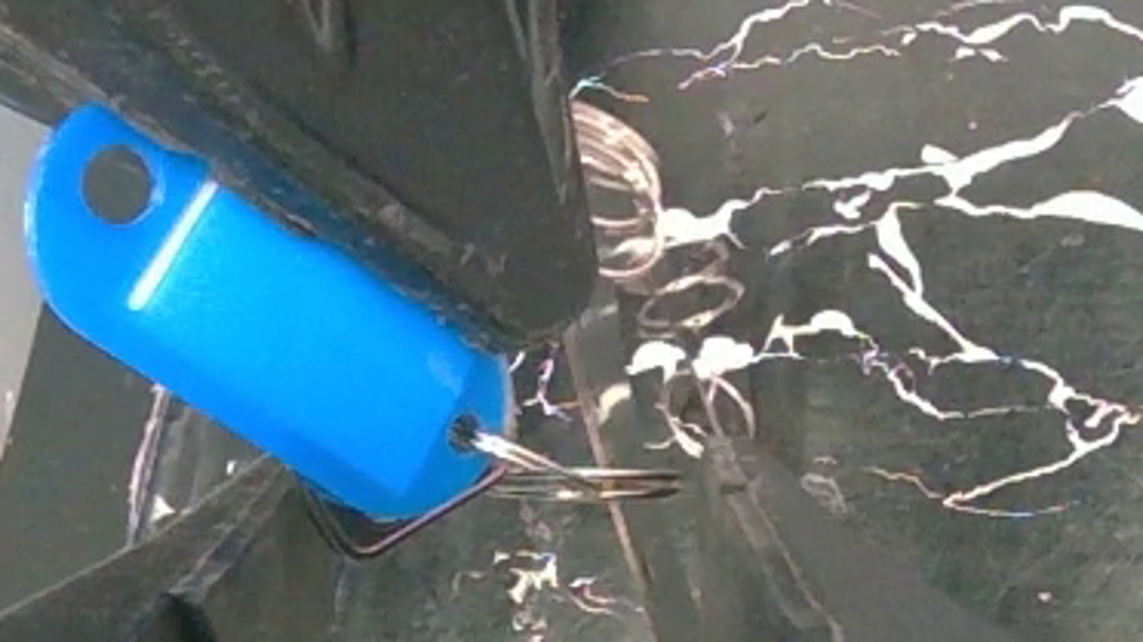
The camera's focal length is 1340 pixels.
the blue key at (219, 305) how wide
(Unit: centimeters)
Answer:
1.6cm
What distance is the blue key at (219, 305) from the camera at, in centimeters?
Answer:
10.5cm
